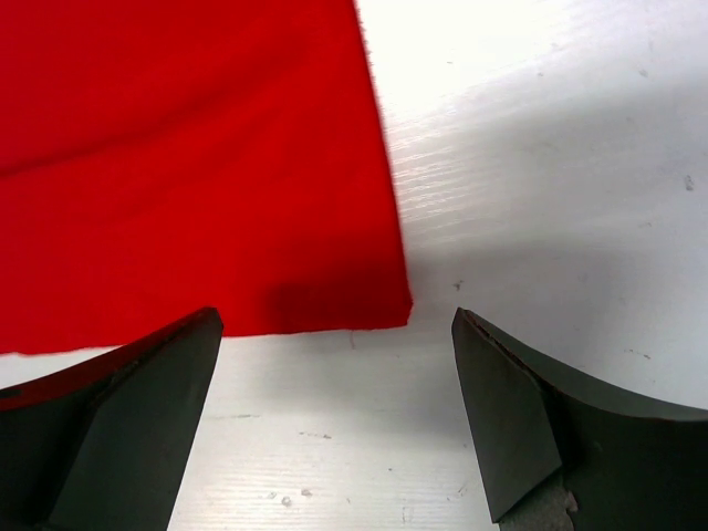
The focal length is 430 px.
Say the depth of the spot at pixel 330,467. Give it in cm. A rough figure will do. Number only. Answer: 21
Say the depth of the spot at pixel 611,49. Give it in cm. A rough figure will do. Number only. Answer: 12
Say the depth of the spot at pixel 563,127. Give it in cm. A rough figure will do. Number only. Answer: 13
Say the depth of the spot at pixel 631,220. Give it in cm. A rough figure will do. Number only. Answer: 13
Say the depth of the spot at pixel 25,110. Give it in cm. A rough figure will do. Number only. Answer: 18
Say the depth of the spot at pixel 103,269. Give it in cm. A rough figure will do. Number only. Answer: 20
